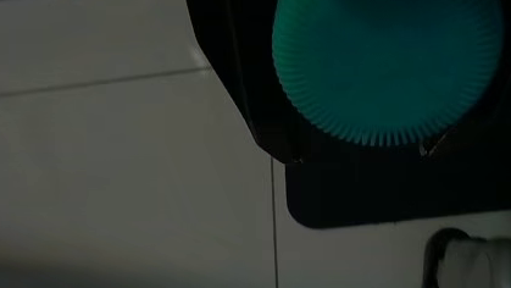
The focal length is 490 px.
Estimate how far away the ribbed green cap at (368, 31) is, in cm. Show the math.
Real span ≈ 3.3 cm
Opposite edges: (273, 31), (504, 31)
Apparent span = 504 − 273 = 231 px
Distance = focal length × real span ÷ apparent span = 490 × 3.3 ÷ 231 = 7.0 cm
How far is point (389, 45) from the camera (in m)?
0.07
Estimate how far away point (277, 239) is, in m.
0.64
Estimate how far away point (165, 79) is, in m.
0.74
